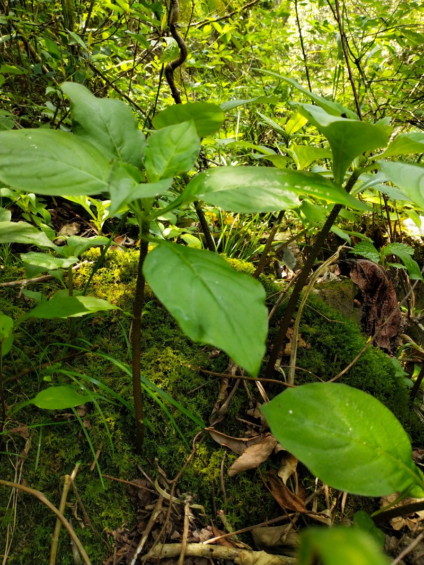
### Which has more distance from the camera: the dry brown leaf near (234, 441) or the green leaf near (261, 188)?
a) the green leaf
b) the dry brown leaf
b)

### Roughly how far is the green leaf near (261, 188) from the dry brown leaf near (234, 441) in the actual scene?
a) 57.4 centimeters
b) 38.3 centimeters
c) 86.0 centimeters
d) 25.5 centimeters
d)

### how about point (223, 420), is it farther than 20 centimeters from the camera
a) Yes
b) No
a)

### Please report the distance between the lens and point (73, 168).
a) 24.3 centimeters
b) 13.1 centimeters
a)

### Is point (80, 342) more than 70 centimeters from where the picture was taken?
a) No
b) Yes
a)

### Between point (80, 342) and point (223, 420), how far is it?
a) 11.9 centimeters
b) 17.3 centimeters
b)

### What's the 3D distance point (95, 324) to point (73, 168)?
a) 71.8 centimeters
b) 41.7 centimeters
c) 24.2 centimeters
c)

